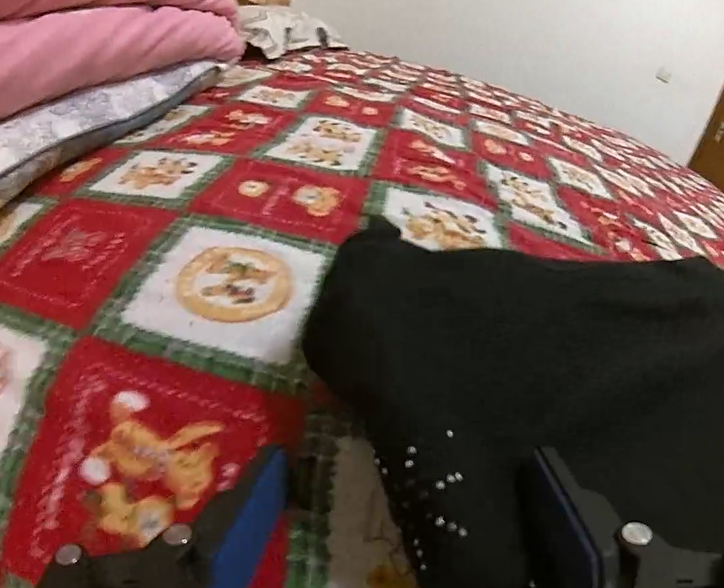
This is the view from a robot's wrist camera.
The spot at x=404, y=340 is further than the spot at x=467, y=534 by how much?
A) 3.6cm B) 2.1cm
A
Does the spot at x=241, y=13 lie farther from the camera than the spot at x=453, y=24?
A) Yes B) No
B
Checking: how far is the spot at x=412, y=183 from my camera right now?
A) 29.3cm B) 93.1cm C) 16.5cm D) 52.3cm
A
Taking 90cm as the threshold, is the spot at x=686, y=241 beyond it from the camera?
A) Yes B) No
B
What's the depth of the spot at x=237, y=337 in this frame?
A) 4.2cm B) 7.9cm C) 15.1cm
C
